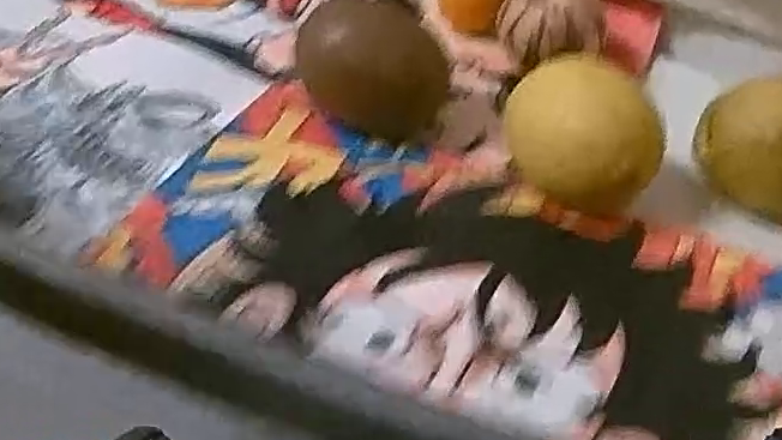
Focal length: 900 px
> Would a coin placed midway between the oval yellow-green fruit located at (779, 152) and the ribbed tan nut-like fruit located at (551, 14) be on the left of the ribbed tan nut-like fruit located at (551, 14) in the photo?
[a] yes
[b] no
b
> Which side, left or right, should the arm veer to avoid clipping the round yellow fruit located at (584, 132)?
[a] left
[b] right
a
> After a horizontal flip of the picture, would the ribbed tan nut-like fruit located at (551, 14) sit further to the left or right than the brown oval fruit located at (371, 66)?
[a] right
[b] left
b
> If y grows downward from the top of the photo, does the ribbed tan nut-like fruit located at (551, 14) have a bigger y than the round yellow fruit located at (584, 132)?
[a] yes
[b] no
b
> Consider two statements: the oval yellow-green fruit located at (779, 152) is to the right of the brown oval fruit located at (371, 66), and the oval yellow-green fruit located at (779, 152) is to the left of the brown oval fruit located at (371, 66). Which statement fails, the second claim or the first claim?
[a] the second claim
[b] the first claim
a
